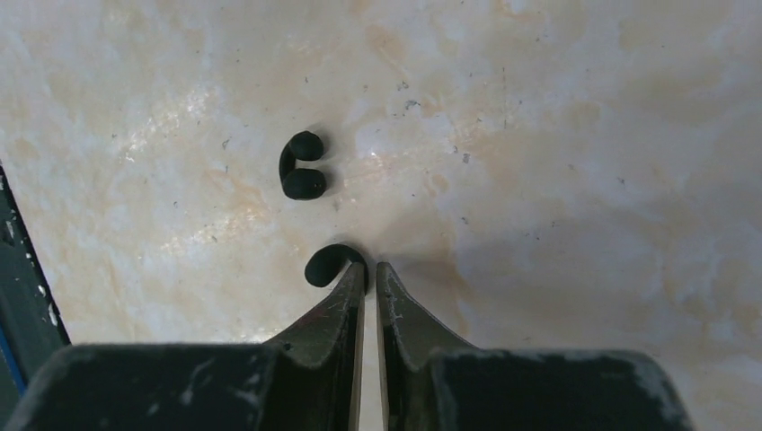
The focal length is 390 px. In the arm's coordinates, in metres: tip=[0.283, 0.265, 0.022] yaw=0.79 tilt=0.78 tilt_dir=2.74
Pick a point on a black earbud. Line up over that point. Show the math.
Black earbud: at (303, 181)
Going straight down, the gripper lands at: (379, 265)
Gap right in the image ≈ -0.027 m
Gap up in the image ≈ 0.033 m
Image right, in the arm's axes = (cos(yaw), sin(yaw)) = (cos(0.79), sin(0.79)) = (0.704, 0.710)
Image up, in the arm's axes = (-sin(yaw), cos(yaw)) = (-0.710, 0.704)
Move = gap right × image right + gap up × image up = -0.027 × (0.704, 0.710) + 0.033 × (-0.710, 0.704) = (-0.042, 0.004) m
New position = tip + move = (0.283, 0.265) + (-0.042, 0.004) = (0.241, 0.269) m
Distance to move = √((-0.042)² + 0.004²) = 0.042 m
Lined up to begin with (within 0.02 m)? 0.042 ≥ 0.02, so no
